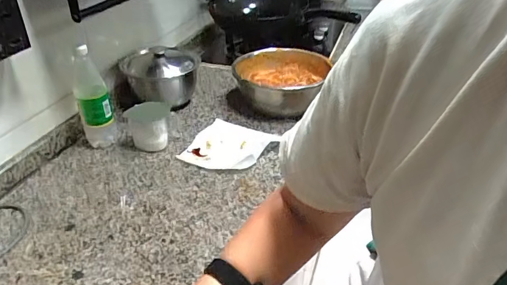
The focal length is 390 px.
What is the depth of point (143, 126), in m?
0.888
